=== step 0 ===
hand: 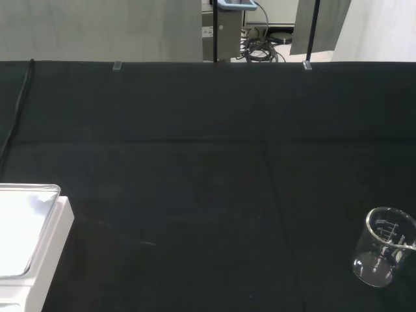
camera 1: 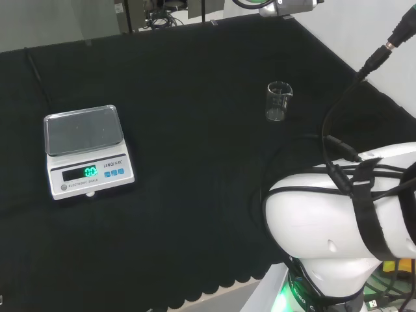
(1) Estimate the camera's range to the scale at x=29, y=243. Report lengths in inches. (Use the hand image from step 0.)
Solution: 21.6
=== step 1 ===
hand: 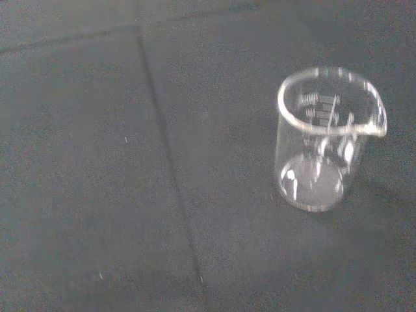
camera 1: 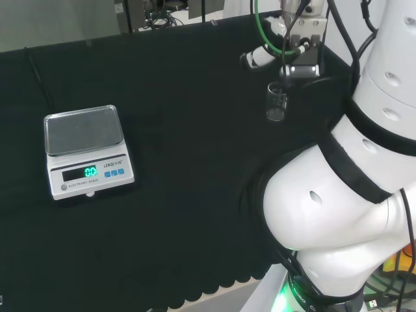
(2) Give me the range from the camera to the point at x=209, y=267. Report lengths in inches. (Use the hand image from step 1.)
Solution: 12.5
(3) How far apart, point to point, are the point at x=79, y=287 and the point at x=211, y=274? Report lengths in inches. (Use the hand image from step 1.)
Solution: 4.1
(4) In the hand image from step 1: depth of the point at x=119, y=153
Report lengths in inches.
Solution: 15.7
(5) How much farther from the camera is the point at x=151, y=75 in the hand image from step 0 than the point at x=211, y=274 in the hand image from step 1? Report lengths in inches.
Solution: 27.7
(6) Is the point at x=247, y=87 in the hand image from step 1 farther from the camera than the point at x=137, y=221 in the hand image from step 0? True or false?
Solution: False.
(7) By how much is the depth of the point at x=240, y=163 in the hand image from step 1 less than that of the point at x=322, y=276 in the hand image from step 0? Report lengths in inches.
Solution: 7.9
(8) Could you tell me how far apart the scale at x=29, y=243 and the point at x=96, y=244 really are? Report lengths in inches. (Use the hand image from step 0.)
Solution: 4.0
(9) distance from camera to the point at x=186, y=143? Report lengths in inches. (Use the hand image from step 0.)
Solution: 31.8
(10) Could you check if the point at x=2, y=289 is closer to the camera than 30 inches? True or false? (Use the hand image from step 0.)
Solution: True.
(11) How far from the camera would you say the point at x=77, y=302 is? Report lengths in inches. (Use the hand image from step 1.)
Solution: 12.0
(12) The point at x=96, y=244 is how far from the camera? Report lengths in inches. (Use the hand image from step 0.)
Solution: 24.3
